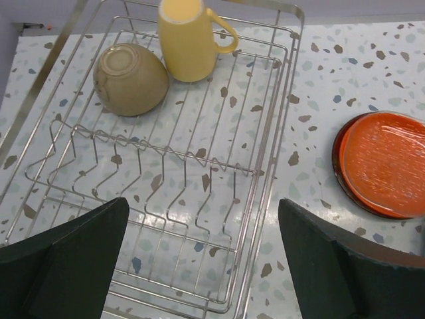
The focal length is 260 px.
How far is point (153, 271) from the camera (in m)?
0.349
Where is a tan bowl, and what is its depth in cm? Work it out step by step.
Position in the image: (129, 78)
Edges: (99, 97), (159, 60)
Size in pixels = √((159 - 99)² + (97 - 60)²) = 70 px
Real size ≈ 10.1 cm
Depth = focal length × real size / size in pixels = 260 × 10.1 / 70 = 37.5 cm
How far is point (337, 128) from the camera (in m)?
0.401
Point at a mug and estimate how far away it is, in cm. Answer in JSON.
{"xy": [189, 40], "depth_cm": 32.6}
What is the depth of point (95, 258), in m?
0.107
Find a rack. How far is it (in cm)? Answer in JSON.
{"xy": [174, 174], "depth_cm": 38.8}
